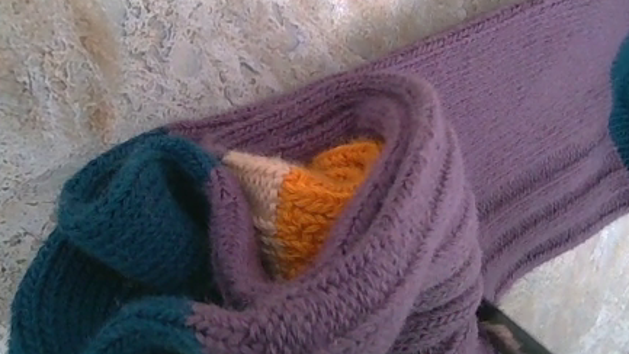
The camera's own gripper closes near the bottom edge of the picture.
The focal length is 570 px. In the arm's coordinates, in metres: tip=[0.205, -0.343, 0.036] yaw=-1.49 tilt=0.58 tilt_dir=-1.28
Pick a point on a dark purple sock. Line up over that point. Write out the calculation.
Dark purple sock: pixel (350, 213)
Going straight down, the gripper lands at: (238, 261)
Gap right in the picture ≈ 0.004 m
Gap up in the picture ≈ 0.025 m
Picture right, in the arm's axes = (cos(yaw), sin(yaw)) = (cos(-1.49), sin(-1.49)) = (0.081, -0.997)
Picture up, in the arm's axes = (-sin(yaw), cos(yaw)) = (0.997, 0.081)
Move = gap right · picture right + gap up · picture up = 0.004 · (0.081, -0.997) + 0.025 · (0.997, 0.081) = (0.025, -0.002) m
New position = tip + move = (0.205, -0.343) + (0.025, -0.002) = (0.230, -0.345) m
Distance to move = √(0.025² + (-0.002)²) = 0.025 m
Lined up before the move (within 0.02 m)? 0.025 ≥ 0.02, so no
